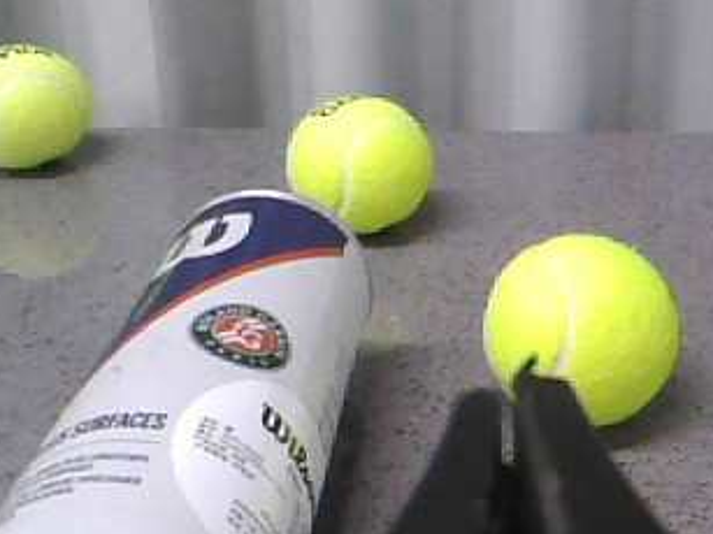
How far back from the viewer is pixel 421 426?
404 millimetres

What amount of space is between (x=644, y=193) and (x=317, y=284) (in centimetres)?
27.2

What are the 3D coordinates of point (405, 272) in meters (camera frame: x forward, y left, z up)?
(0.511, -0.022, -0.003)

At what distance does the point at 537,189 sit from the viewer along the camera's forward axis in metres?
0.59

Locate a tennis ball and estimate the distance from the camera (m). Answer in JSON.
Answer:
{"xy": [584, 326], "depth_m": 0.366}

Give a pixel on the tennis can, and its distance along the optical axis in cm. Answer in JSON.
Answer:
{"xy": [156, 498], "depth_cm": 26.3}

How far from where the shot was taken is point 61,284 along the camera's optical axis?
51.3cm

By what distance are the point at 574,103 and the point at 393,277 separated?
229 mm

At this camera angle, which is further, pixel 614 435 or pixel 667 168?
pixel 667 168

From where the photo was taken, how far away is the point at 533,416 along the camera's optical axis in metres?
0.10

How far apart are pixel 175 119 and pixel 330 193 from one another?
217 mm

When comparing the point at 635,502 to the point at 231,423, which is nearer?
the point at 635,502

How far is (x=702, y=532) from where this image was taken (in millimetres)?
347

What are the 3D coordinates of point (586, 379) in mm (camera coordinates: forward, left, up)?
(368, -74, -36)

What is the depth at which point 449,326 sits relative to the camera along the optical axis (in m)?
0.47

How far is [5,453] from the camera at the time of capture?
0.40 meters

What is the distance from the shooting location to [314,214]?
40.0cm

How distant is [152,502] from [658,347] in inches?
7.19

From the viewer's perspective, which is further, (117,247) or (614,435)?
(117,247)
